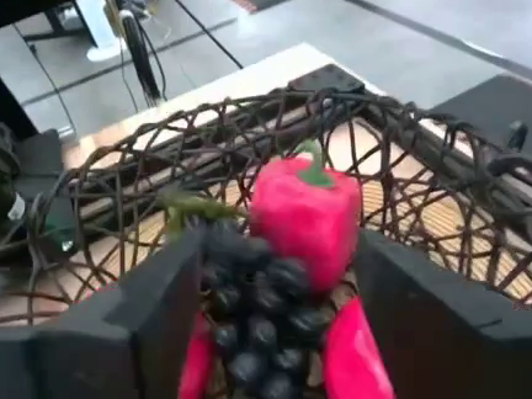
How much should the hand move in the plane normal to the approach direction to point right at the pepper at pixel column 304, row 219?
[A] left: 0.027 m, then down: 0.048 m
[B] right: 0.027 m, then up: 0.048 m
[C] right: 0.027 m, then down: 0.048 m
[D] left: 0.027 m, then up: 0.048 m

C

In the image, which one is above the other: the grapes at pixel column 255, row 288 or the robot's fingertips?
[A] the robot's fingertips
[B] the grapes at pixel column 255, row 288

A

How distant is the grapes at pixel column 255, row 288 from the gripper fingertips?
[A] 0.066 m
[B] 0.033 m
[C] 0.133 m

C

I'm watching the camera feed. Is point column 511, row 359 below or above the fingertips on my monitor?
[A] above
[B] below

B

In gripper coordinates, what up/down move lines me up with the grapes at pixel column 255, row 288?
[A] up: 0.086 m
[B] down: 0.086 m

B

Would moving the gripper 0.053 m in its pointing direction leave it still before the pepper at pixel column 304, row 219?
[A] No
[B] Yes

B

